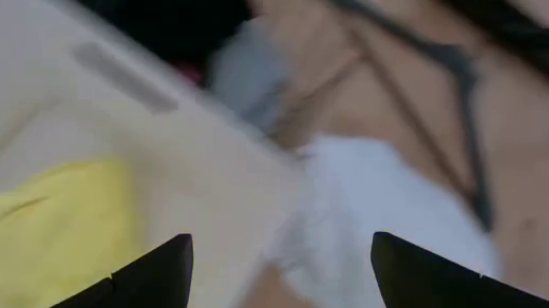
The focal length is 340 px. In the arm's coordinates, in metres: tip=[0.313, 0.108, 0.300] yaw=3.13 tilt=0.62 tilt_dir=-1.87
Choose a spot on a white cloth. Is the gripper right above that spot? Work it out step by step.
White cloth: pixel (368, 196)
Going straight down, the gripper lands at: (207, 261)
Error right in the image ≈ 0.186 m
Error up in the image ≈ 0.074 m
Image right, in the arm's axes = (cos(yaw), sin(yaw)) = (cos(3.13), sin(3.13)) = (-1.000, 0.012)
Image up, in the arm's axes = (-sin(yaw), cos(yaw)) = (-0.012, -1.000)
Move = error right · image right + error up · image up = 0.186 · (-1.000, 0.012) + 0.074 · (-0.012, -1.000) = (-0.187, -0.072) m
Goal = tip + move = (0.313, 0.108) + (-0.187, -0.072) = (0.126, 0.036) m
Length of the move = √((-0.187)² + (-0.072)²) = 0.200 m
Lined up (within 0.02 m)? 0.200 ≥ 0.02, so no
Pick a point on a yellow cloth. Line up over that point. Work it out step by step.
Yellow cloth: pixel (52, 232)
Going straight down, the gripper lands at: (207, 261)
Error right in the image ≈ -0.153 m
Error up in the image ≈ 0.026 m
Image right, in the arm's axes = (cos(yaw), sin(yaw)) = (cos(3.13), sin(3.13)) = (-1.000, 0.012)
Image up, in the arm's axes = (-sin(yaw), cos(yaw)) = (-0.012, -1.000)
Move = error right · image right + error up · image up = -0.153 · (-1.000, 0.012) + 0.026 · (-0.012, -1.000) = (0.153, -0.028) m
Goal = tip + move = (0.313, 0.108) + (0.153, -0.028) = (0.466, 0.080) m
Length of the move = √(0.153² + (-0.028)²) = 0.156 m
Lined up before moving (within 0.02 m)? 0.156 ≥ 0.02, so no
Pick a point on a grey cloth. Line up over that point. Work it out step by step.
Grey cloth: pixel (249, 72)
Going straight down, the gripper lands at: (207, 261)
Error right in the image ≈ 0.038 m
Error up in the image ≈ 0.209 m
Image right, in the arm's axes = (cos(yaw), sin(yaw)) = (cos(3.13), sin(3.13)) = (-1.000, 0.012)
Image up, in the arm's axes = (-sin(yaw), cos(yaw)) = (-0.012, -1.000)
Move = error right · image right + error up · image up = 0.038 · (-1.000, 0.012) + 0.209 · (-0.012, -1.000) = (-0.041, -0.209) m
Goal = tip + move = (0.313, 0.108) + (-0.041, -0.209) = (0.272, -0.101) m
Length of the move = √((-0.041)² + (-0.209)²) = 0.213 m
Lined up before moving (within 0.02 m)? 0.213 ≥ 0.02, so no
